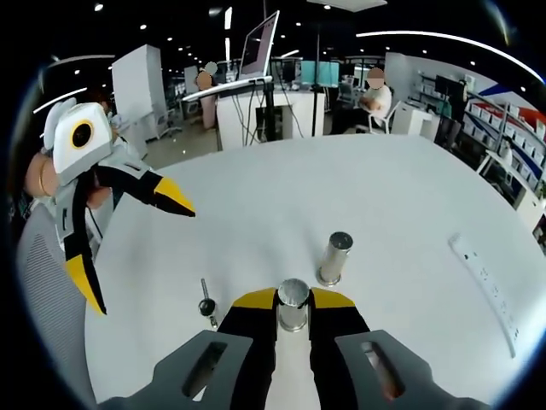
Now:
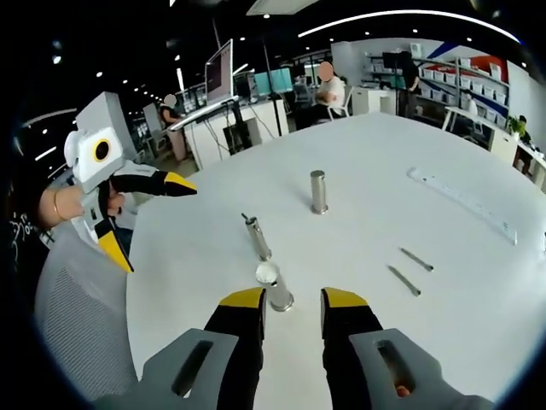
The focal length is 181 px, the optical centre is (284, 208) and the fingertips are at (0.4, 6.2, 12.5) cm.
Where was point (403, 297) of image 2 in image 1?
out of view
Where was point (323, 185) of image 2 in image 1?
[343, 258]
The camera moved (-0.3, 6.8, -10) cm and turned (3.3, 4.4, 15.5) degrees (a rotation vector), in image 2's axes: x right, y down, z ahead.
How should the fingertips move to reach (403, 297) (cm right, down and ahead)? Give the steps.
In image 1: out of view, so can't triangulate
Depth: about 14.5 cm
Right of the camera: about 12.6 cm
Down from the camera: about 9.4 cm
From the fingertips = (right, down, depth) - fingertips = (12.6, 9.4, 14.5) - (0.4, 6.2, 12.5) = (12.2, 3.2, 2.0) cm
Between the fingers? no
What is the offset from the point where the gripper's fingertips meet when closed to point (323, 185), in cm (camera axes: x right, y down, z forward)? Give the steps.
In image 1: (343, 258)
Lens distortion: small
Corrected for the turn = (343, 258) rotated by (-3.3, -4.4, -15.5) degrees = (341, 252)
Shift in y = 252 - 185 = 67 px
Pixels from centre = 252 - 208 = 44 px
Depth = (focal length * move down - pixels from centre * move ahead) / shift = (181 * 6.8 - 44 * (-10)) / 67 = (1230.8 - (-440)) / 67 = 1670.8 / 67 = 24.9 cm
Right of the camera = (x - centre x) * depth / focal length = (323 - 284) * 24.9 / 181 = 5.4 cm
Down from the camera = (y - centre y) * depth / focal length = (185 - 208) * 24.9 / 181 = -3.2 cm
From the fingertips = (right, down, depth) - fingertips = (5.4, -3.2, 24.9) - (0.4, 6.2, 12.5) = (5.0, -9.4, 12.4) cm
Between the fingers? no
